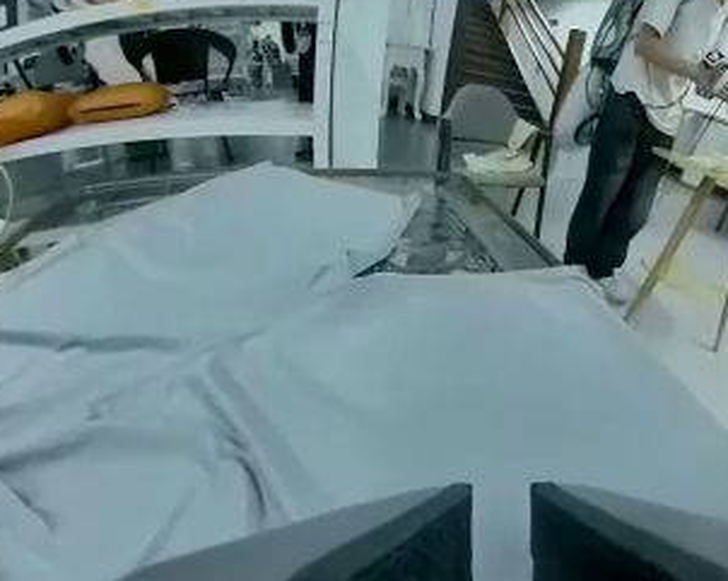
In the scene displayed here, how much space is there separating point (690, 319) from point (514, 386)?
5.894ft

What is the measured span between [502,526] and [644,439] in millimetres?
99

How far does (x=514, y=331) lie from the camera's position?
23.2 centimetres

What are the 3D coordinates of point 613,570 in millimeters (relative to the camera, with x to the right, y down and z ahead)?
(44, 56, 48)

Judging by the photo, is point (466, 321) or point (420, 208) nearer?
point (466, 321)

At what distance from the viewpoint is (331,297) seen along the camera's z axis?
264 mm

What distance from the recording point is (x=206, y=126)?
1.248 metres

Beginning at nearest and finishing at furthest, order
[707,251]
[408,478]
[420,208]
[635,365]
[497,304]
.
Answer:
1. [408,478]
2. [635,365]
3. [497,304]
4. [420,208]
5. [707,251]

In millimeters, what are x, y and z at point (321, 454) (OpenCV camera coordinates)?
(-22, 74, 163)

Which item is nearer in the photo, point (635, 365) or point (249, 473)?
point (249, 473)

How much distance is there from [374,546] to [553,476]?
0.372ft

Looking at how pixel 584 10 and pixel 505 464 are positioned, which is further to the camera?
pixel 584 10

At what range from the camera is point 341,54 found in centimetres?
148.9

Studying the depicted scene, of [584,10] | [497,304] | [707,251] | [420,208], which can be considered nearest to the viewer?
[497,304]

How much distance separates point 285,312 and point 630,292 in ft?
5.548

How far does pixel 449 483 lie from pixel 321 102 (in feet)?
4.334

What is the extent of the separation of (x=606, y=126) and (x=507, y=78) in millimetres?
3833

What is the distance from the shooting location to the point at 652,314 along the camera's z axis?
4.267 ft

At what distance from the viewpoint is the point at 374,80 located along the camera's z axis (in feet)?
5.133

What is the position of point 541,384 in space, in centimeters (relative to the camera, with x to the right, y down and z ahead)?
(10.0, 5.6, 18.9)

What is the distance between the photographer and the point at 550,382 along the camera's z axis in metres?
0.190

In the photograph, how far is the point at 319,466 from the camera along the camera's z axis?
15.8 cm

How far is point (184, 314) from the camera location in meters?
0.255
